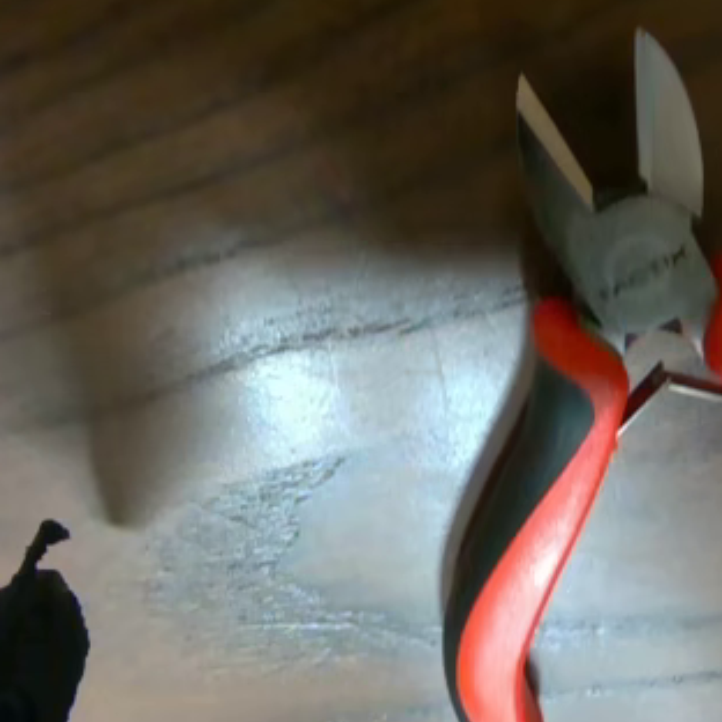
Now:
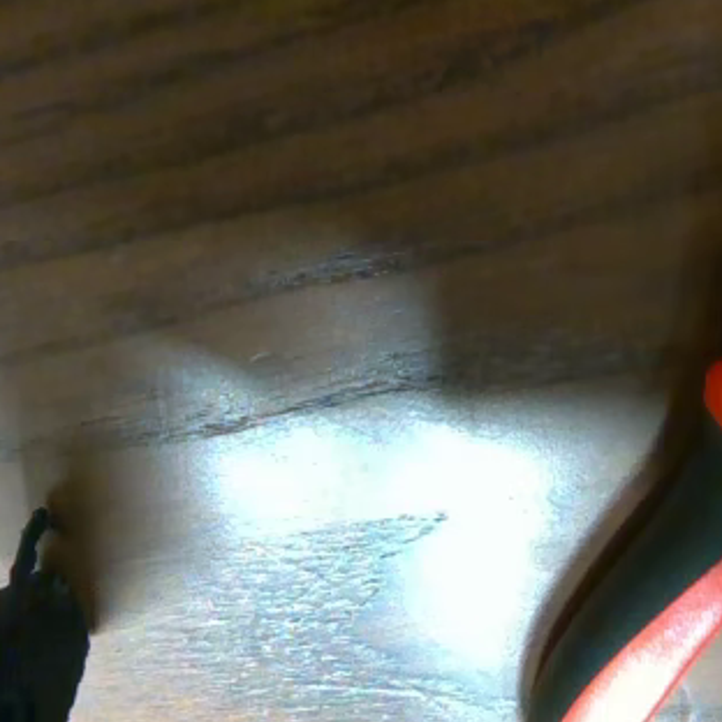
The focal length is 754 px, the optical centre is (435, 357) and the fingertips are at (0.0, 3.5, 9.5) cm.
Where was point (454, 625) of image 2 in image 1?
[372, 560]
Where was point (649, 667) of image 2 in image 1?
[523, 583]
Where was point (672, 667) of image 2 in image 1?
[542, 580]
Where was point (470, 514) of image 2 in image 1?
[366, 456]
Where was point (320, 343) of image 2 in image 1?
[206, 316]
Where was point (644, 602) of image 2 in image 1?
[511, 521]
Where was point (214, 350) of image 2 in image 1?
[118, 332]
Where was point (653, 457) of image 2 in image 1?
[514, 389]
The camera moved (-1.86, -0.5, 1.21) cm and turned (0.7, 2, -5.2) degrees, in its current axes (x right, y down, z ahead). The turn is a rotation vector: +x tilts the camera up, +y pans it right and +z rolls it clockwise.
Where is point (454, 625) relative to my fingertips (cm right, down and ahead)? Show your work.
Match in image 1: (372, 560)
Lens distortion: small
Corrected for the turn = (372, 560) rotated by (-0.7, -2, 5.2) degrees = (326, 563)
Shift in x = 326 - 454 = -128 px
Pixels from centre = 326 - 435 = -109 px
Depth = (focal length * move right - pixels from centre * move ahead) / shift = (754 * (-1.86) - (-109) * 1.21) / (-128) = (-1402.44 - (-131.89)) / (-128) = -1270.55 / (-128) = 9.9 cm
Right of the camera = (x - centre x) * depth / focal length = (454 - 435) * 9.9 / 754 = 0.2 cm
Down from the camera = (y - centre y) * depth / focal length = (625 - 357) * 9.9 / 754 = 3.5 cm
From the fingertips = (right, down, depth) - fingertips = (0.2, 3.5, 9.9) - (0.0, 3.5, 9.5) = (0.2, 0.0, 0.4) cm
Between the fingers? yes
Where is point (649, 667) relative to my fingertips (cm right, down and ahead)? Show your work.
Match in image 1: (523, 583)
Lens distortion: small
Corrected for the turn = (523, 583) rotated by (-0.7, -2, 5.2) degrees = (475, 598)
Shift in x = 475 - 649 = -174 px
Pixels from centre = 475 - 435 = 40 px
Depth = (focal length * move right - pixels from centre * move ahead) / shift = (754 * (-1.86) - 40 * 1.21) / (-174) = (-1402.44 - 48.4) / (-174) = -1450.84 / (-174) = 8.3 cm
Right of the camera = (x - centre x) * depth / focal length = (649 - 435) * 8.3 / 754 = 2.4 cm
Down from the camera = (y - centre y) * depth / focal length = (667 - 357) * 8.3 / 754 = 3.4 cm
From the fingertips = (right, down, depth) - fingertips = (2.4, 3.4, 8.3) - (0.0, 3.5, 9.5) = (2.4, -0.1, -1.2) cm
Between the fingers? maybe
